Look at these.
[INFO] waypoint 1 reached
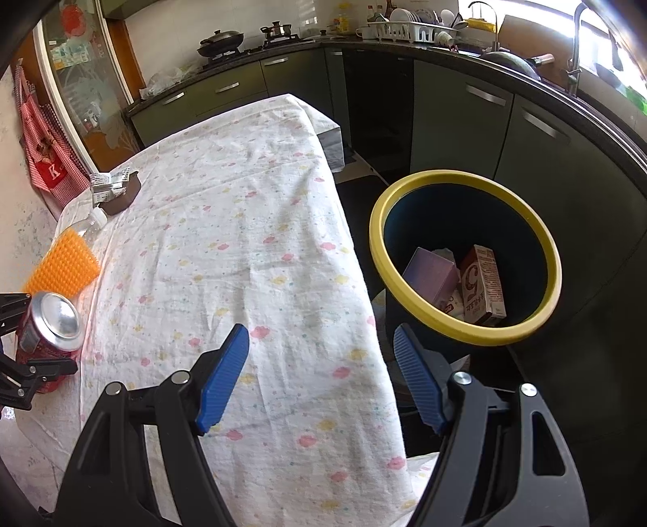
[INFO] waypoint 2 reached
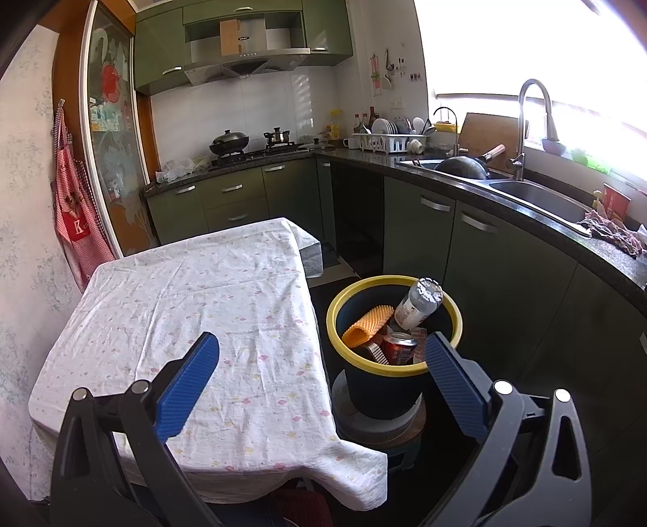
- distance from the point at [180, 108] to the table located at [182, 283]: 199 centimeters
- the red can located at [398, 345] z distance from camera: 38 centimeters
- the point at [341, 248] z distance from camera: 170 centimeters
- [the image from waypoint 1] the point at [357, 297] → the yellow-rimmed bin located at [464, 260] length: 27 centimeters
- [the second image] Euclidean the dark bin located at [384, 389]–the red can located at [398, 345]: 8 centimeters
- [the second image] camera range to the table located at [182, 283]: 46 centimeters
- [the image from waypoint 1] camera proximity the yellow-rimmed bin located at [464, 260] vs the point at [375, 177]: The yellow-rimmed bin located at [464, 260]
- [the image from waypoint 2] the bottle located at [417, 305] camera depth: 39 centimeters
